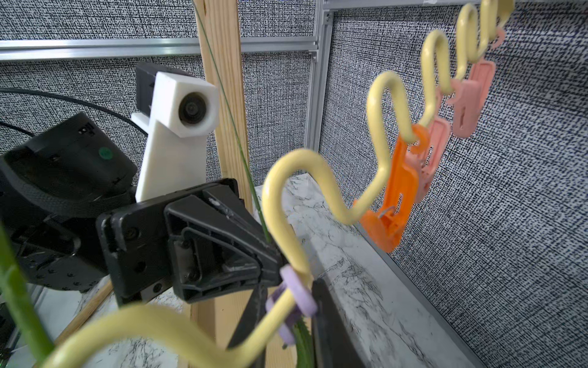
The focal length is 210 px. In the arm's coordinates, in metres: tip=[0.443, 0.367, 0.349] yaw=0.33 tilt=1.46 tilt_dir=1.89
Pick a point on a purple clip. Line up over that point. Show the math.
Purple clip: at (302, 296)
Where the gripper would land: (288, 296)
Gap right in the picture ≈ 0.004 m
Gap up in the picture ≈ -0.014 m
Picture right, in the arm's axes = (cos(yaw), sin(yaw)) = (cos(0.33), sin(0.33)) = (0.946, 0.324)
Picture up, in the arm's axes = (-sin(yaw), cos(yaw)) = (-0.324, 0.946)
Move = gap right × picture right + gap up × picture up = 0.004 × (0.946, 0.324) + (-0.014) × (-0.324, 0.946) = (0.008, -0.012) m
New position = tip + move = (0.443, 0.367) + (0.008, -0.012) = (0.451, 0.355) m
Distance to move = √(0.008² + (-0.012)²) = 0.014 m
Already lined up (within 0.02 m)? 0.014 < 0.02, so yes
